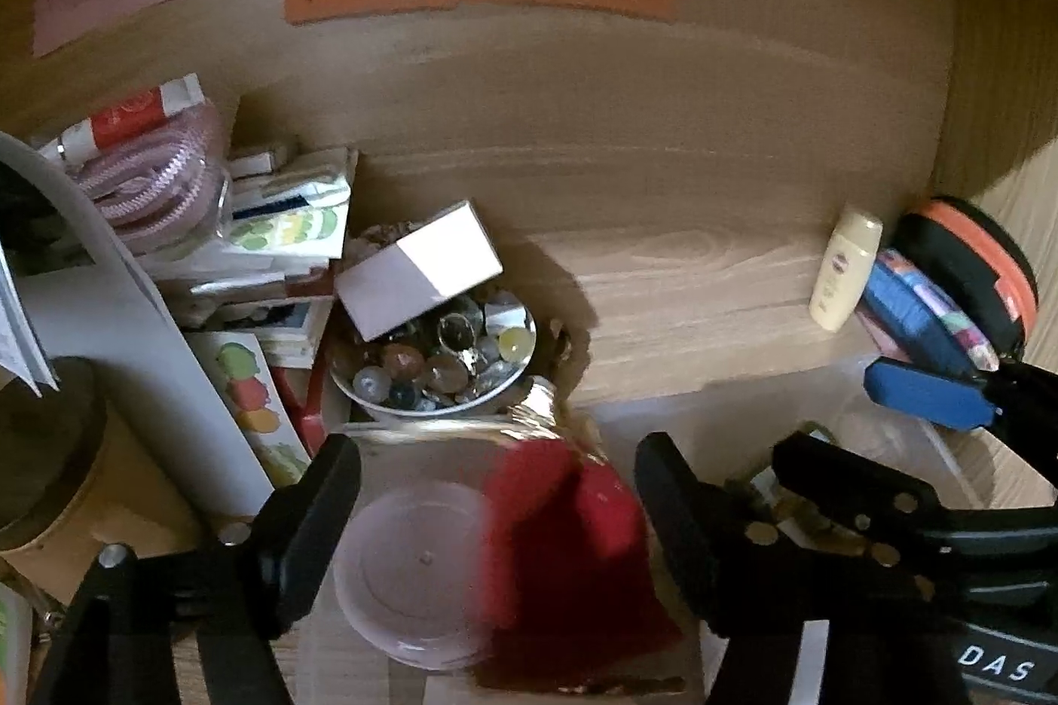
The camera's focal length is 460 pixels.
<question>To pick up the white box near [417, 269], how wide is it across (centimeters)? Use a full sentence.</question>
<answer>The width across the white box near [417, 269] works out to 3.4 centimeters.</answer>
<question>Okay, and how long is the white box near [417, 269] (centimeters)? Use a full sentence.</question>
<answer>The maximum extent of the white box near [417, 269] is roughly 7.1 centimeters.</answer>
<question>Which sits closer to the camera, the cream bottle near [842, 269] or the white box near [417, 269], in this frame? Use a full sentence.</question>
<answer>In the comparison between the cream bottle near [842, 269] and the white box near [417, 269], the closer to the camera is the white box.</answer>
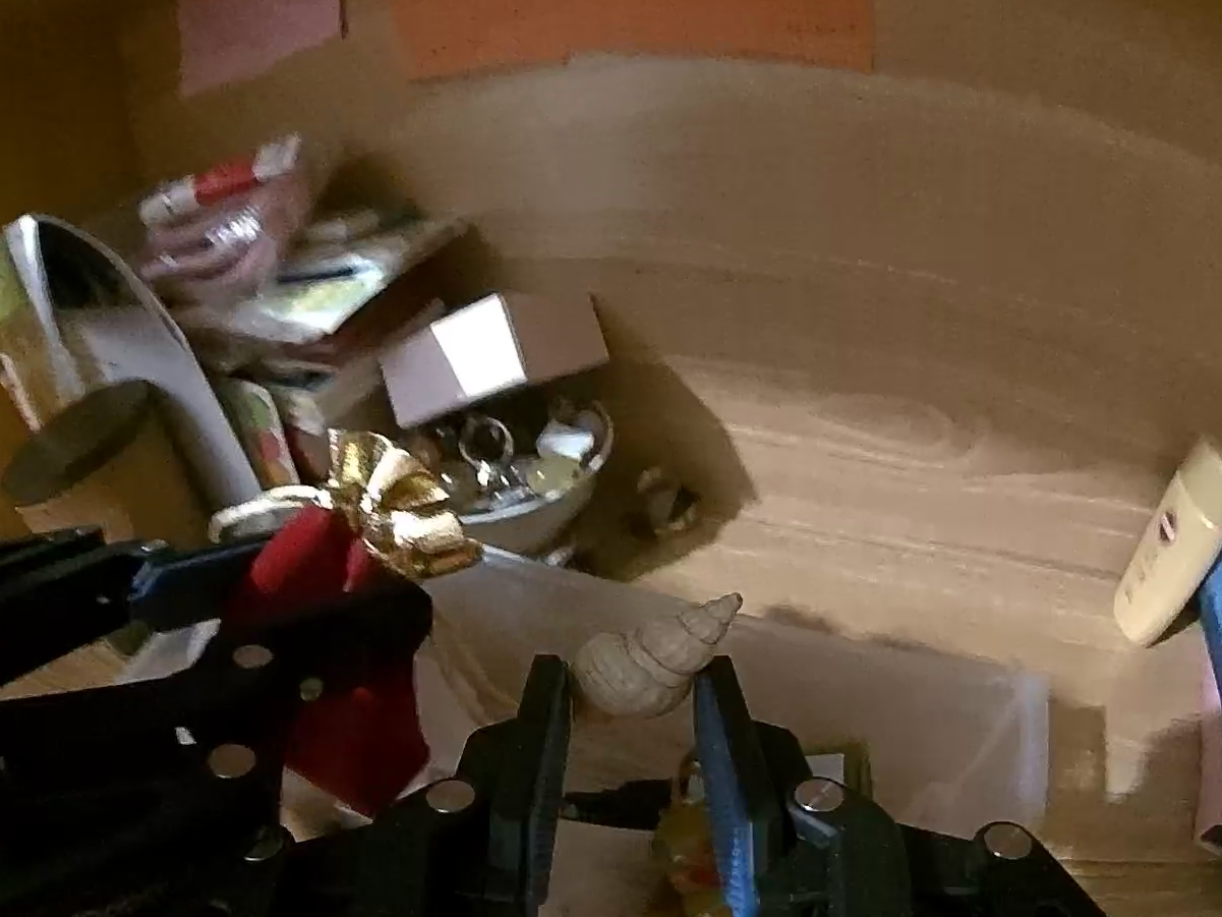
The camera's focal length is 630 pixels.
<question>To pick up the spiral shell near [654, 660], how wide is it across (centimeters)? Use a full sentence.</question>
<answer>The width across the spiral shell near [654, 660] works out to 1.7 centimeters.</answer>
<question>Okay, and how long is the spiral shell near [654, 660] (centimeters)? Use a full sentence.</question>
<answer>The maximum extent of the spiral shell near [654, 660] is roughly 2.8 centimeters.</answer>
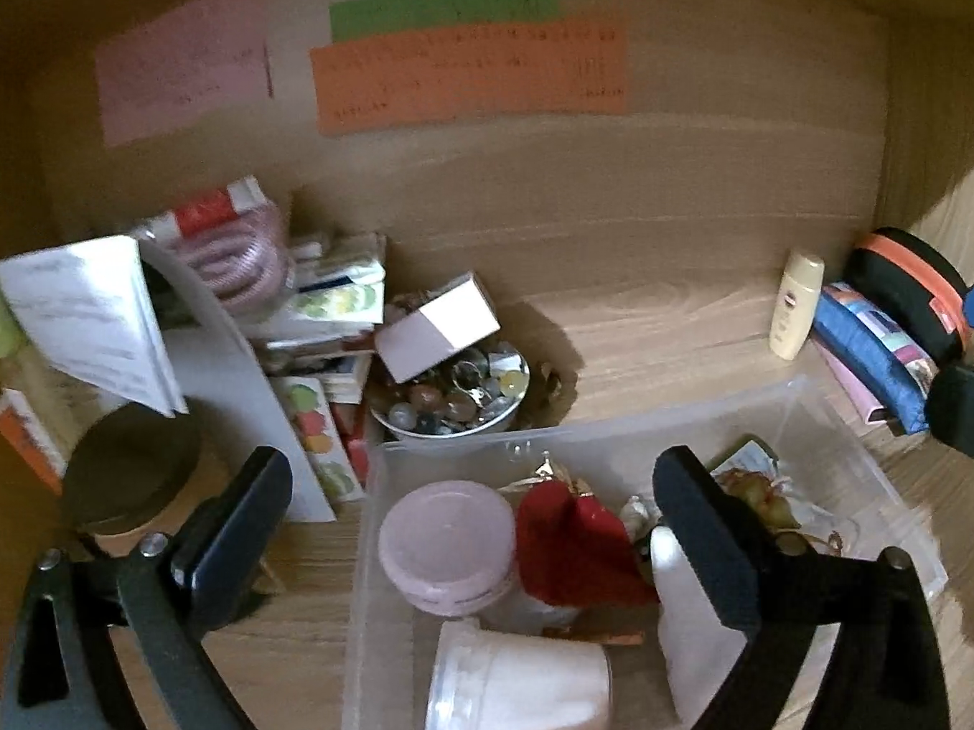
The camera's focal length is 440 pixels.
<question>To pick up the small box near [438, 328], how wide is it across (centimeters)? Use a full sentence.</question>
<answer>The width across the small box near [438, 328] works out to 3.4 centimeters.</answer>
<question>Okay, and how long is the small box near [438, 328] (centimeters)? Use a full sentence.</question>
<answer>The maximum extent of the small box near [438, 328] is roughly 7.2 centimeters.</answer>
